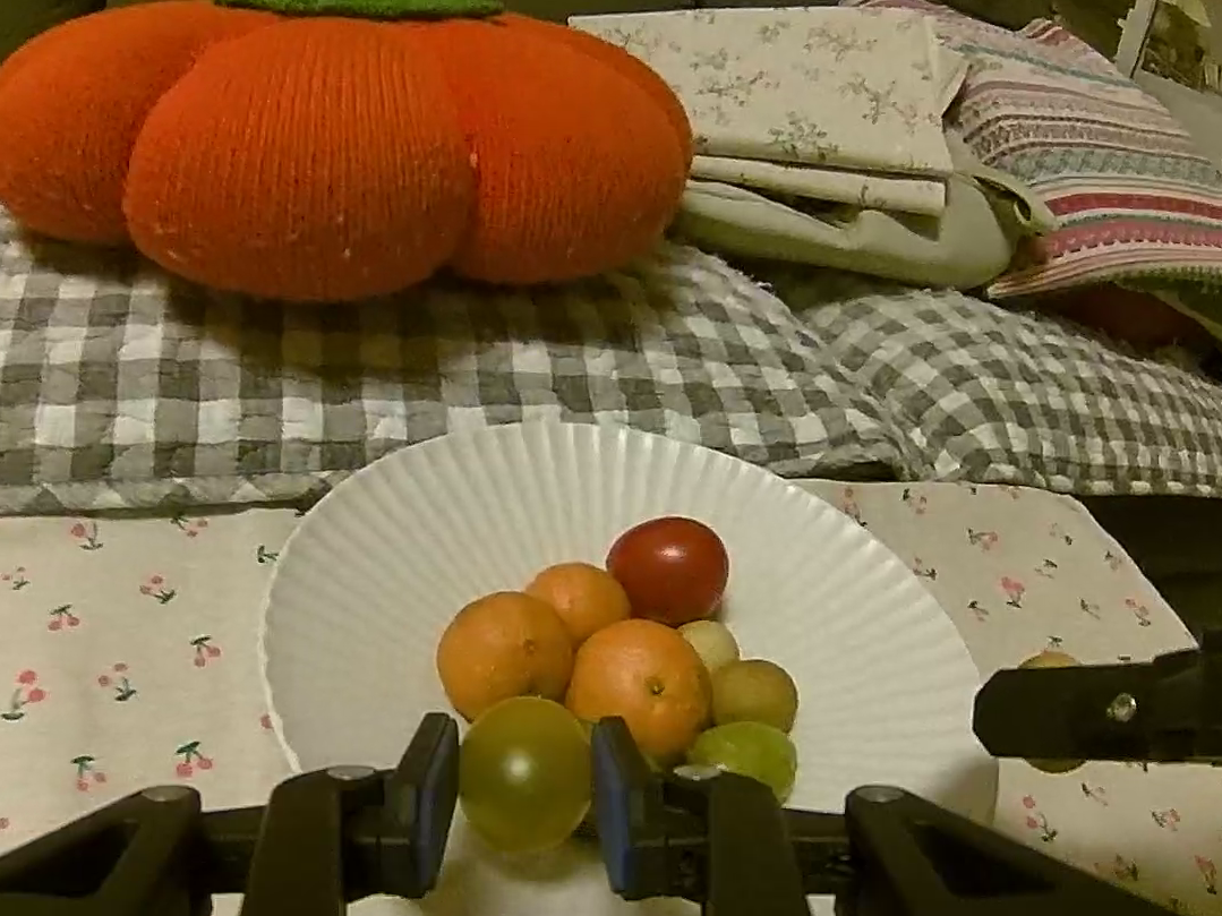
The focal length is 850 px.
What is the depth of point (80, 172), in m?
0.258
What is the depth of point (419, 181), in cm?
27.7
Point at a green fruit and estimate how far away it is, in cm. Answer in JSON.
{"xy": [527, 769], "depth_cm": 15.0}
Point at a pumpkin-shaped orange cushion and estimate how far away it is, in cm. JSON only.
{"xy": [268, 156], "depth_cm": 25.5}
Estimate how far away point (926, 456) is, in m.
0.412
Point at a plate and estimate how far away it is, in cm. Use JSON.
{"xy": [452, 519], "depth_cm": 27.4}
